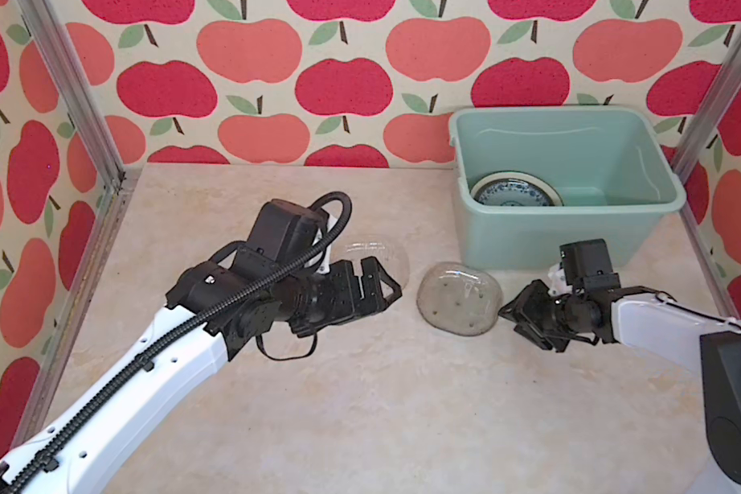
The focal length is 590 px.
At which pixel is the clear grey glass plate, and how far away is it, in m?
(456, 298), 1.047 m
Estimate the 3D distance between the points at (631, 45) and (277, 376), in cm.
84.2
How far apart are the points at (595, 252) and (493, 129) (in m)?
0.380
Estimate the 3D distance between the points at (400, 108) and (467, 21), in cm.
21.1
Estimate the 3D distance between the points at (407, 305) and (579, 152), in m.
0.452
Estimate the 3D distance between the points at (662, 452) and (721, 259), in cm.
44.5
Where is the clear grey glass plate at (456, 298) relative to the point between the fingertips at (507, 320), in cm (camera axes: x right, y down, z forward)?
-7.5, -2.9, 6.9
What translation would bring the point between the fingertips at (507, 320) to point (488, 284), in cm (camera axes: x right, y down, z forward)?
-1.7, -5.3, 7.1
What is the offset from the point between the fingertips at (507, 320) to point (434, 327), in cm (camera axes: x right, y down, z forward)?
-12.0, 1.2, 1.0
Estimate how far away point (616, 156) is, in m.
1.135
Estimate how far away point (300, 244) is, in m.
0.590
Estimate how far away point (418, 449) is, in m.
0.876
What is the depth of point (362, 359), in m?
0.968
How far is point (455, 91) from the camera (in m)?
1.132
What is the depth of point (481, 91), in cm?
113.2
